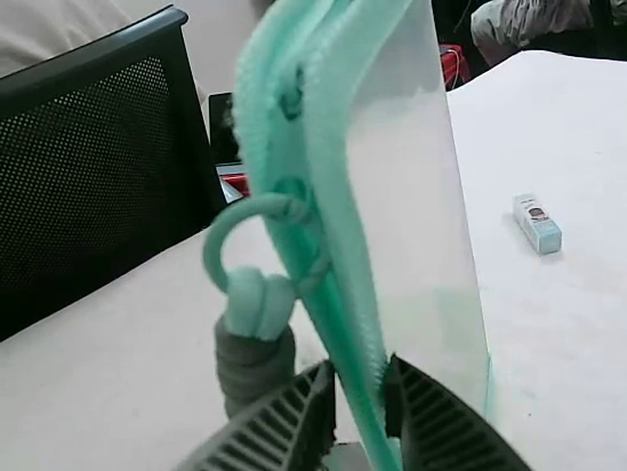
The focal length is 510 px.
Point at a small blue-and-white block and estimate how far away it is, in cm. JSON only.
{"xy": [536, 223], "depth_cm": 37.6}
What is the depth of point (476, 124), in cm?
56.1
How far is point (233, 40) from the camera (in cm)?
217.3
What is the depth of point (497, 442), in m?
0.10
